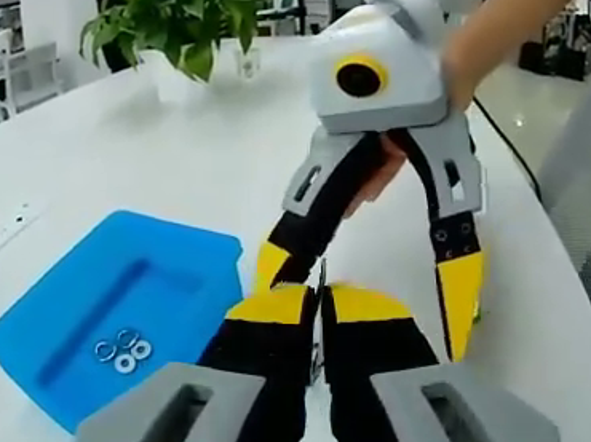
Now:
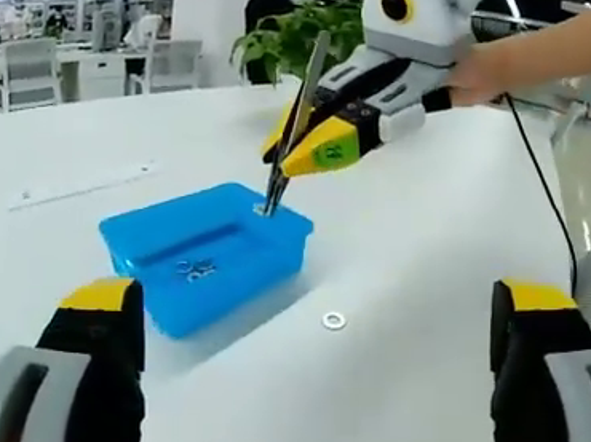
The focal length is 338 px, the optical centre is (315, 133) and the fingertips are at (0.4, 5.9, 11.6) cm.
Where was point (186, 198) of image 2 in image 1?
[73, 252]
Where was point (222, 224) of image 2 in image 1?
[124, 267]
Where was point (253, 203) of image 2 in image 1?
[154, 230]
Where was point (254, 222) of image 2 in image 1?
[161, 251]
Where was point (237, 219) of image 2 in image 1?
[139, 254]
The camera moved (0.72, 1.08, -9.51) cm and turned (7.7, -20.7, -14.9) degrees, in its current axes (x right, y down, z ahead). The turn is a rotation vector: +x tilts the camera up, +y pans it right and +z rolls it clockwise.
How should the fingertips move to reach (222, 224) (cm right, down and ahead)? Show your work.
In image 1: (124, 267)
Lens distortion: too large to triangulate
Depth ≈ 35.9 cm
Right of the camera ≈ -10.4 cm
Down from the camera ≈ 10.1 cm
From the fingertips = (right, down, depth) − fingertips = (-10.4, 10.1, 35.9) − (0.4, 5.9, 11.6) = (-10.8, 4.2, 24.3) cm
Between the fingers? no
